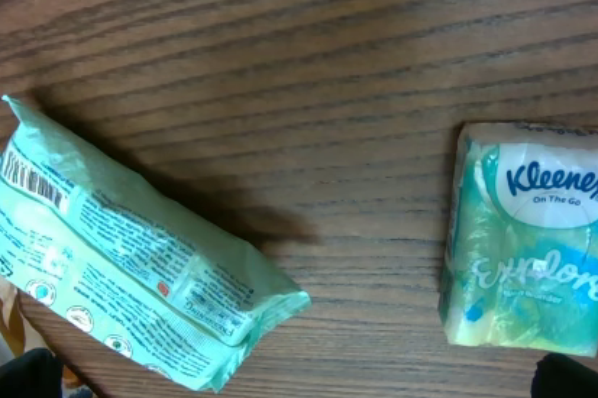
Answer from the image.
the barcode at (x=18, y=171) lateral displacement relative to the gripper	10.1 centimetres to the left
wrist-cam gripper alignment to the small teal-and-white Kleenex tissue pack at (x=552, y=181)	7.0 centimetres to the right, 2.1 centimetres up
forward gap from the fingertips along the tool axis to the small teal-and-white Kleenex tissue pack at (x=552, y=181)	5.3 centimetres
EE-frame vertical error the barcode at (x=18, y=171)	1.4 centimetres up
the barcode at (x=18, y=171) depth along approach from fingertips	8.0 centimetres
